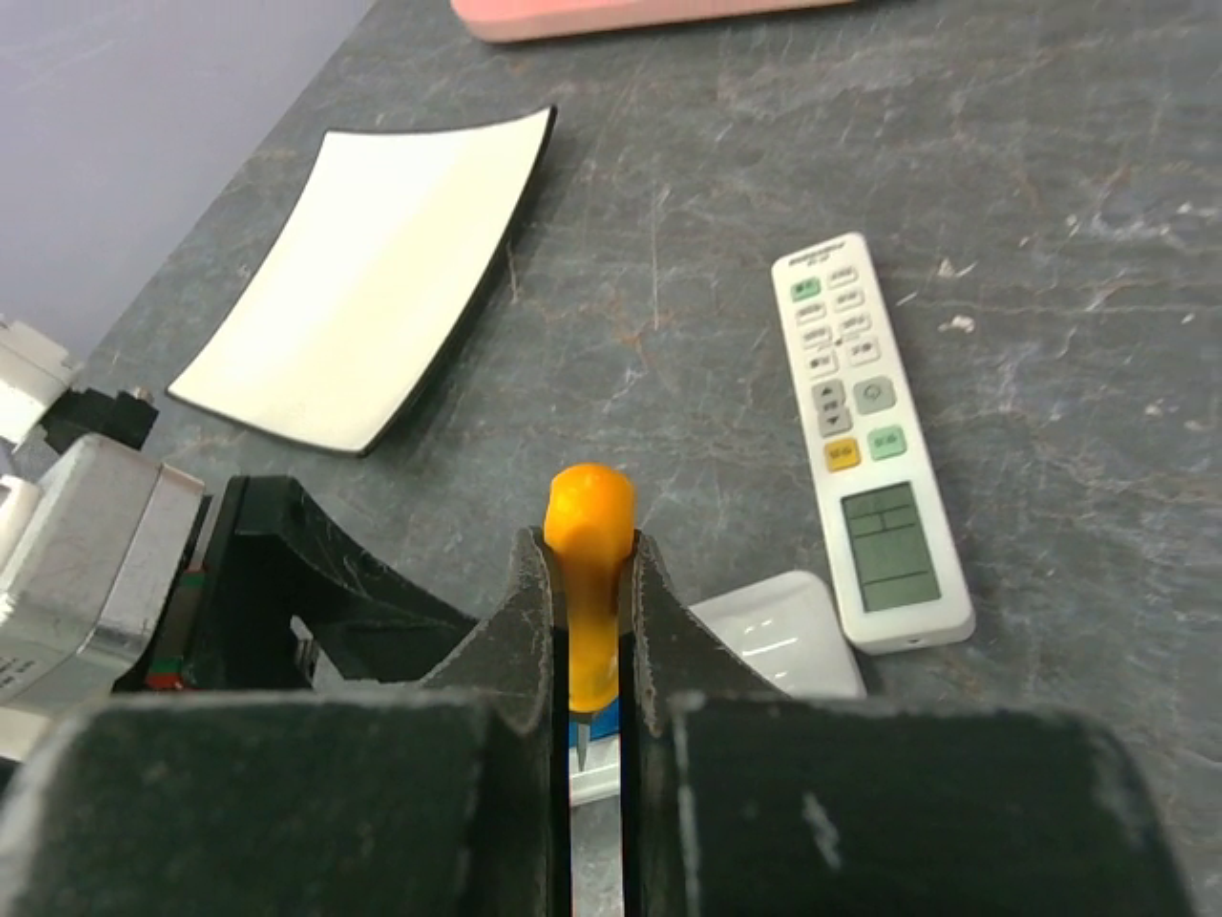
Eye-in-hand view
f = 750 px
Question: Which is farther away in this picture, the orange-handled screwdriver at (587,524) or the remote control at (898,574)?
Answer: remote control

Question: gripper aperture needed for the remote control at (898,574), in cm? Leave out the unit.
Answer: 3.5

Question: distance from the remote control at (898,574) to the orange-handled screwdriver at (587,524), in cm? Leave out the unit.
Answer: 12.8

